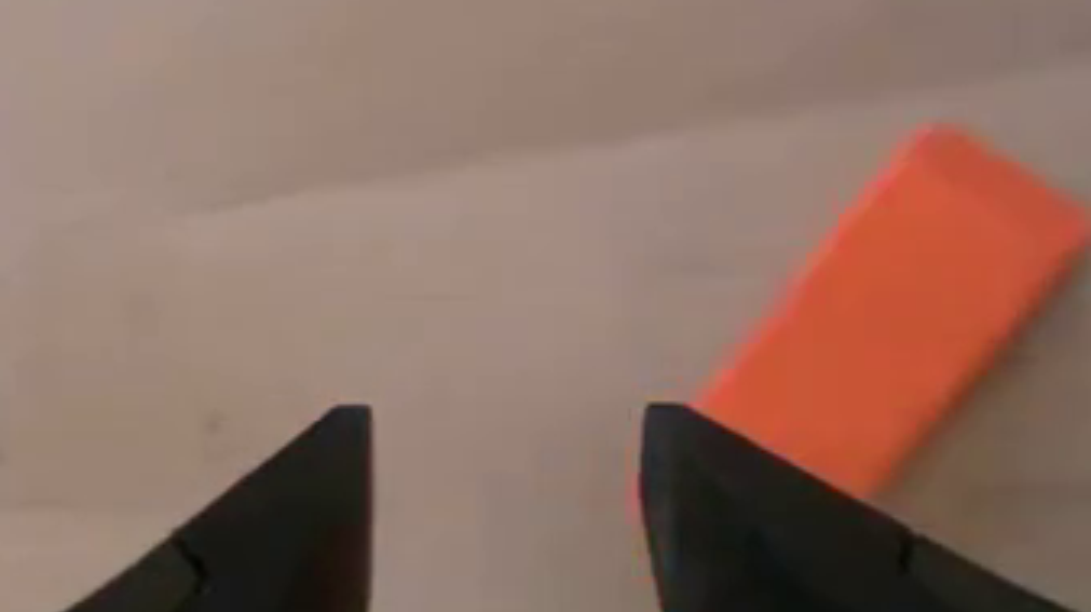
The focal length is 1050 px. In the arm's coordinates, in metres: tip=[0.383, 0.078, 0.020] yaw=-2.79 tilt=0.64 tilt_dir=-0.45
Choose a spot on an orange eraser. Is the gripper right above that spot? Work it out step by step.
Orange eraser: at (959, 241)
Where the gripper would land: (610, 429)
Gap right in the picture ≈ 0.042 m
Gap up in the picture ≈ 0.022 m
Picture right, in the arm's axes = (cos(yaw), sin(yaw)) = (cos(-2.79), sin(-2.79)) = (-0.939, -0.344)
Picture up, in the arm's axes = (-sin(yaw), cos(yaw)) = (0.344, -0.939)
Move = gap right * picture right + gap up * picture up = 0.042 * (-0.939, -0.344) + 0.022 * (0.344, -0.939) = (-0.032, -0.035) m
Target = tip + move = (0.383, 0.078) + (-0.032, -0.035) = (0.351, 0.043) m
Distance to move = sqrt((-0.032)^2 + (-0.035)^2) = 0.047 m
Lined up (within 0.02 m)? 0.047 >= 0.02, so no
